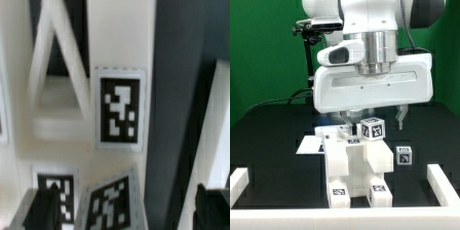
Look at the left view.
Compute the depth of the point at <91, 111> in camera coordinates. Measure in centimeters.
8.3
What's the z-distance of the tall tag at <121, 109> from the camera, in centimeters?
8.2
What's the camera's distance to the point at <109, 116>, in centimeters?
8.3
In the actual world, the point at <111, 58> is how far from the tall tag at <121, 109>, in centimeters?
1.5
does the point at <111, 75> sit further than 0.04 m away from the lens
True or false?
True.
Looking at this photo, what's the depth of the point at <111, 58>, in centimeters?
7.8
